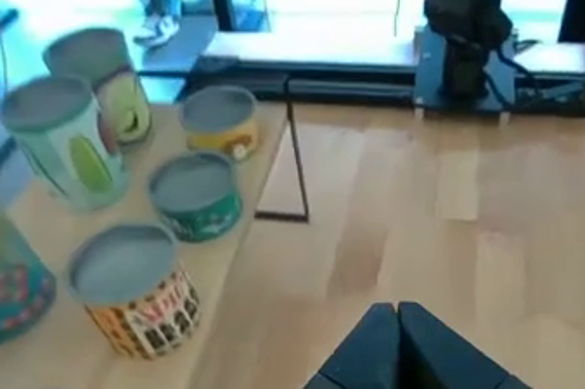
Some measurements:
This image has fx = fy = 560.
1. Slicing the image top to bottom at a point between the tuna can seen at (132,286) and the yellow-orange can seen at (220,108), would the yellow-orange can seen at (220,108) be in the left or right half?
Right
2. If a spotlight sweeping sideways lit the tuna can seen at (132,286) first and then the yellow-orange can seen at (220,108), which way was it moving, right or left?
Right
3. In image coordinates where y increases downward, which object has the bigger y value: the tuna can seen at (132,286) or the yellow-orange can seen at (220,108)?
The tuna can
